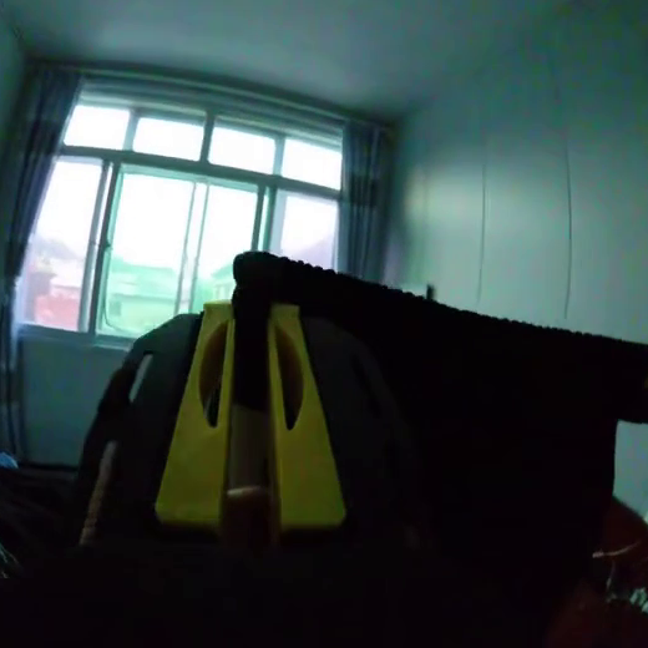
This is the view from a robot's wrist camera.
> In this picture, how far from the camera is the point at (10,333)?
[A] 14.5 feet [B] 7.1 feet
B
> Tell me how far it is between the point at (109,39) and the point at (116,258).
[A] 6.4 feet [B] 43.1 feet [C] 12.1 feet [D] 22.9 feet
A
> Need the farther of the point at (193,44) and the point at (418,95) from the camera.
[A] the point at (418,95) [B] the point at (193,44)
A
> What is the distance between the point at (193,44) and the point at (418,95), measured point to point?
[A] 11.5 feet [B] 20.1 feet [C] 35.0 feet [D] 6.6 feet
D
